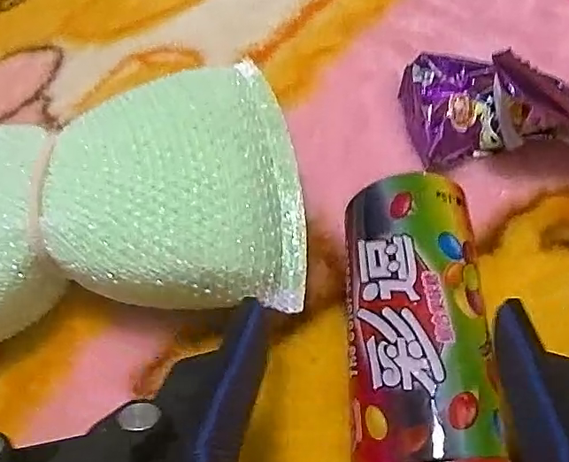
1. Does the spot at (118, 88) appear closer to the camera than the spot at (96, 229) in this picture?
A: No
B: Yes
A: No
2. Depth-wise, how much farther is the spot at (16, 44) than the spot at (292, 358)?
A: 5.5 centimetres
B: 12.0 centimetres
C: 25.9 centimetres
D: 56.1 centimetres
B: 12.0 centimetres
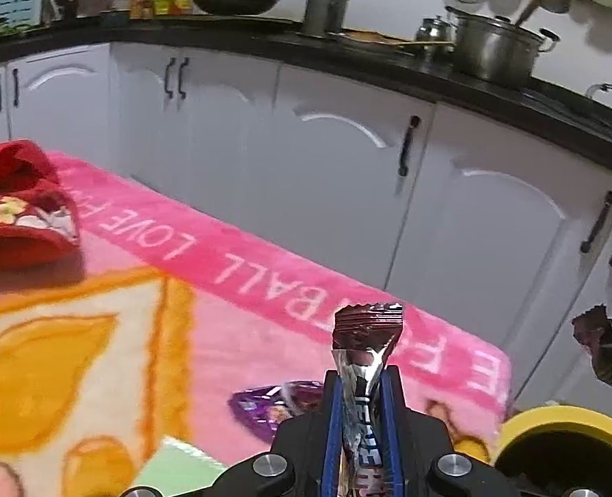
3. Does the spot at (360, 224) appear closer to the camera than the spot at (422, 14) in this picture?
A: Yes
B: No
A: Yes
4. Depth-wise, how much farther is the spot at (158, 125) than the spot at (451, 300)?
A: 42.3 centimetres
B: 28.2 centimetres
A: 42.3 centimetres
